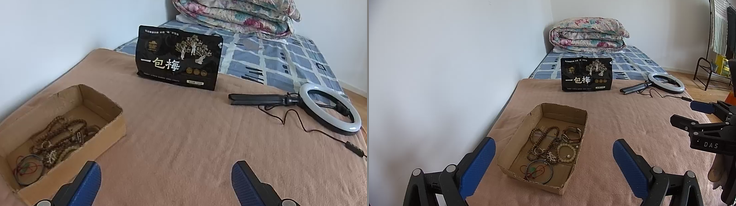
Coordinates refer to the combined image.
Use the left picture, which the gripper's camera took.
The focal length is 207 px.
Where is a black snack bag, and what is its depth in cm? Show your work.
Position in the image: (179, 57)
Edges: (135, 50), (219, 64)
Size in pixels = sqrt((219 - 135)^2 + (64 - 50)^2) = 85 px
Actual size ≈ 23.6 cm
Depth = focal length * actual size / size in pixels = 207 * 23.6 / 85 = 57.5 cm
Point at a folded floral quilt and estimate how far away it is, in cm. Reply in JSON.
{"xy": [237, 3], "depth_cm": 99.2}
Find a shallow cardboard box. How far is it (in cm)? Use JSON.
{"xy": [110, 131], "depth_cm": 36.7}
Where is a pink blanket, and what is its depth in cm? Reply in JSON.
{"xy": [186, 154], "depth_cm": 38.7}
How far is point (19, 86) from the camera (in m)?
0.481
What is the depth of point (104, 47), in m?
0.786
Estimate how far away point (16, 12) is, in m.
0.393
